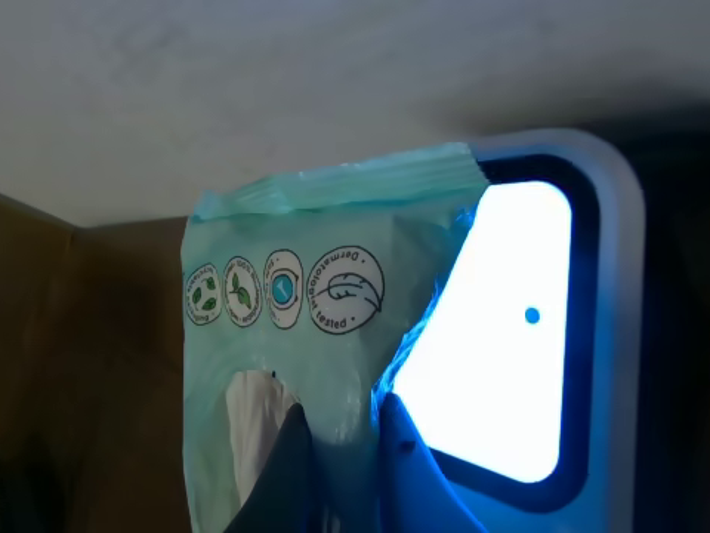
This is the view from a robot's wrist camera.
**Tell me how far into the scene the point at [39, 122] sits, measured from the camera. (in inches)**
13.6

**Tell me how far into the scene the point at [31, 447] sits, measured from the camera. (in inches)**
20.7

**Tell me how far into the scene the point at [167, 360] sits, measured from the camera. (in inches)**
15.3

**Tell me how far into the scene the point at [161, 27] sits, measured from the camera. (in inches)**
7.7

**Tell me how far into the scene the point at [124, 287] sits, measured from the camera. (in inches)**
20.4

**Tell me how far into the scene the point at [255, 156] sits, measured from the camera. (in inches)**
11.5

